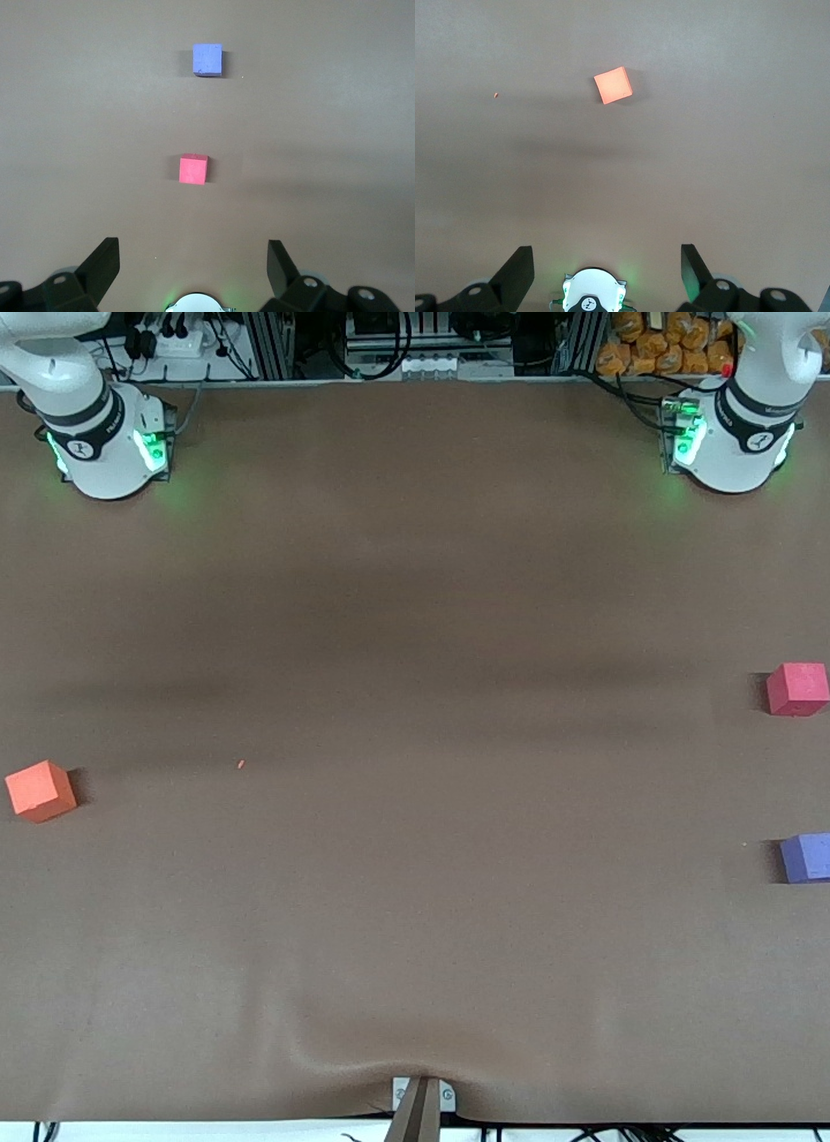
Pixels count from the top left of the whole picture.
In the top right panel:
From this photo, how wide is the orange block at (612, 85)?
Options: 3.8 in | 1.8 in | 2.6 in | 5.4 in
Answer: 2.6 in
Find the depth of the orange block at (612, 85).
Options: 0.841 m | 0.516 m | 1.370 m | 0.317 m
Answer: 0.516 m
